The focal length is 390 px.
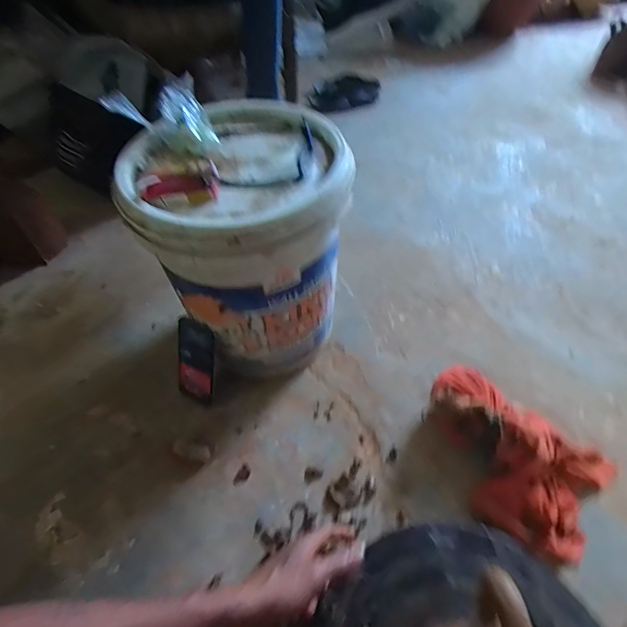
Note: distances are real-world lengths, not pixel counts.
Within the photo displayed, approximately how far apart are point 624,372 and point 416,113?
1.011 m

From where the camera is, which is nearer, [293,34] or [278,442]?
[278,442]

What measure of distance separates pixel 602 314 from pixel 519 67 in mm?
1283

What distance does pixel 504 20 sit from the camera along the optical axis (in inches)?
65.45

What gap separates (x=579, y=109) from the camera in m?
1.287

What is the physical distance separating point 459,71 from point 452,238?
1005 mm

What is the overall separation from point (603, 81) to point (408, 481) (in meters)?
1.677

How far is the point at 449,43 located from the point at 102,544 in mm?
2087

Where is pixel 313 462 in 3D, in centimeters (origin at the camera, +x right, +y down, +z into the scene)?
(0.0, 23.5, 63.4)

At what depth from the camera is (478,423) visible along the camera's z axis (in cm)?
59.3

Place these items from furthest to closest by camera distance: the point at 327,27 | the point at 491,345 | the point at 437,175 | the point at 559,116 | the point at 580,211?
the point at 559,116 > the point at 437,175 > the point at 580,211 > the point at 327,27 > the point at 491,345

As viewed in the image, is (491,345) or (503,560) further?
(491,345)

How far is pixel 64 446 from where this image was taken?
0.662 m

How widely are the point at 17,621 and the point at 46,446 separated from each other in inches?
14.98

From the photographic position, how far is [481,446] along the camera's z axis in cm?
58.9

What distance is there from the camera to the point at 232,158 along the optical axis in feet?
1.757

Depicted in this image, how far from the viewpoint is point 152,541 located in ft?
1.882

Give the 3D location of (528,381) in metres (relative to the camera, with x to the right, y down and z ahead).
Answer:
(0.382, 0.119, 0.696)

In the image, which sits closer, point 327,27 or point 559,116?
point 327,27

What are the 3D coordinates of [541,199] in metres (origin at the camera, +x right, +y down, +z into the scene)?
(0.595, -0.300, 0.998)

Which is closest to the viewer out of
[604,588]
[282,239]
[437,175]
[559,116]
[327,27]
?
[282,239]

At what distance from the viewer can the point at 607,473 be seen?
0.611 m

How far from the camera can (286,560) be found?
43.1 cm
